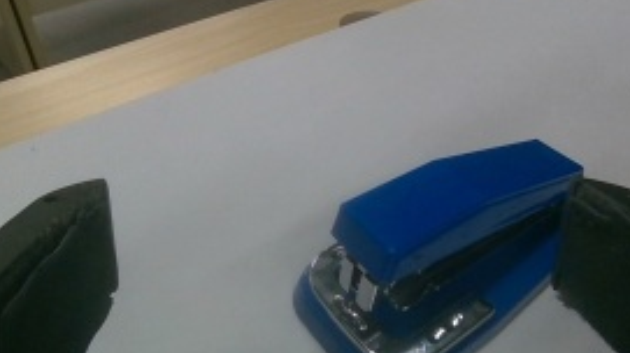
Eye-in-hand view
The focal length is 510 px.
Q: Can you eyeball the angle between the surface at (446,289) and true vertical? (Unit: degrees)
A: 35
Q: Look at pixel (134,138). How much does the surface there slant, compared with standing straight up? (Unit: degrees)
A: 90
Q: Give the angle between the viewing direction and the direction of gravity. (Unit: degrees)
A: 46
